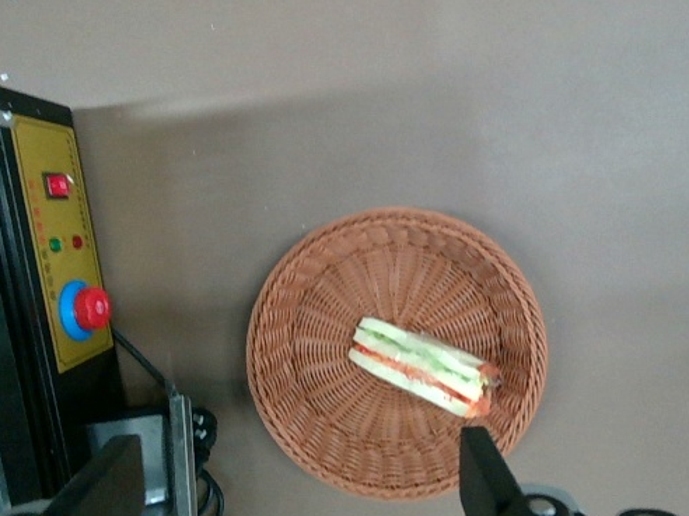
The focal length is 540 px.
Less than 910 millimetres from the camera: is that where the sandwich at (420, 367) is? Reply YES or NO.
YES
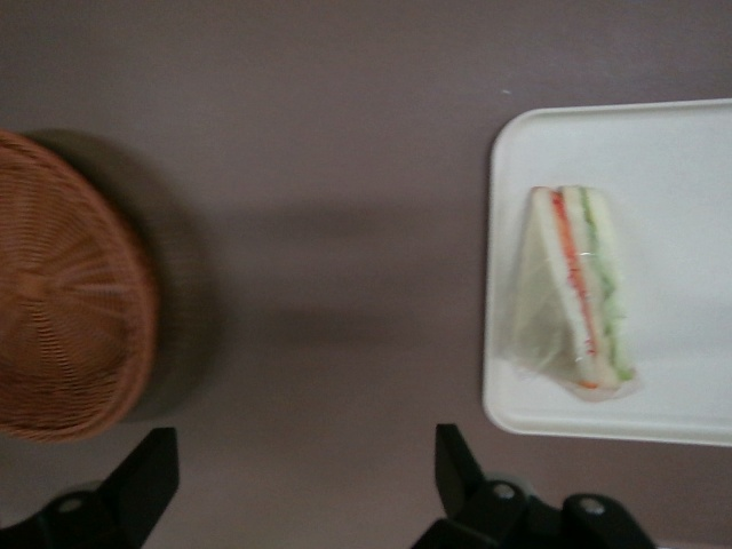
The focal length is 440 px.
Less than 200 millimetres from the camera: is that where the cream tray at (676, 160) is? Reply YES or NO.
NO
